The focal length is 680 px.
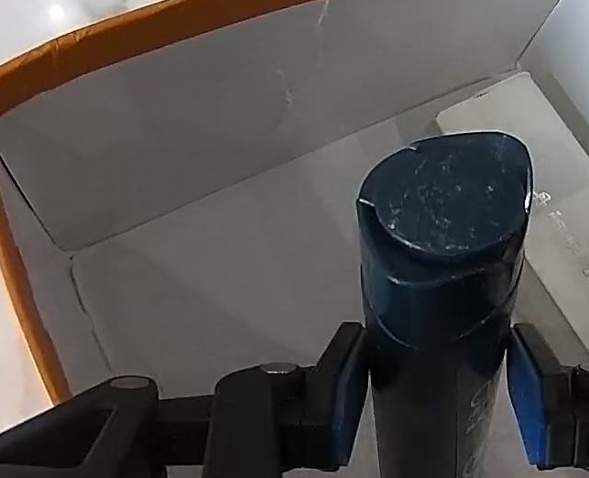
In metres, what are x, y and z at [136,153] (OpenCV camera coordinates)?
(-0.048, -0.024, 0.200)

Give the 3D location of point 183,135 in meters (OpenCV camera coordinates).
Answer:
(-0.034, -0.031, 0.206)

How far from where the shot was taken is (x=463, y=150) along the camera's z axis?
0.353 ft

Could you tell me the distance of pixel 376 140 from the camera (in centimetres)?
27.2

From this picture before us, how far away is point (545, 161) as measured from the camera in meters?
0.244

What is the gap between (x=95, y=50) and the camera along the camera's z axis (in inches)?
5.94

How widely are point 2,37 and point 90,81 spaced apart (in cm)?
15.0

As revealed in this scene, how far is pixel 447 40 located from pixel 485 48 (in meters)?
0.026

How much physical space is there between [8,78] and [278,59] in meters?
0.082

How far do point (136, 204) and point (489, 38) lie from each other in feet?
0.491

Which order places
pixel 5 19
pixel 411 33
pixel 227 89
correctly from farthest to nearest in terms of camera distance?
pixel 5 19
pixel 411 33
pixel 227 89

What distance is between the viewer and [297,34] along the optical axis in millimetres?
188

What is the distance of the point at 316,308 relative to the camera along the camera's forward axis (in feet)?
0.817

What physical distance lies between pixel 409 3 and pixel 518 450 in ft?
0.541

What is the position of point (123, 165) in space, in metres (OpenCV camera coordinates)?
(-0.052, -0.021, 0.202)

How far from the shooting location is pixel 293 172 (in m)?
0.264

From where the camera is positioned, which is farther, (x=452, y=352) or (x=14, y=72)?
(x=14, y=72)

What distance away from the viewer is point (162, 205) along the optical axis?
9.51 inches

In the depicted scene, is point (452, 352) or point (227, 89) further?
point (227, 89)

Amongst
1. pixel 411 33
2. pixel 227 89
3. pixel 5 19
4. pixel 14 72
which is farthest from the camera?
pixel 5 19

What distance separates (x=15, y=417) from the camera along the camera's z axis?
226 mm

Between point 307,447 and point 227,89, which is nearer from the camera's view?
point 307,447
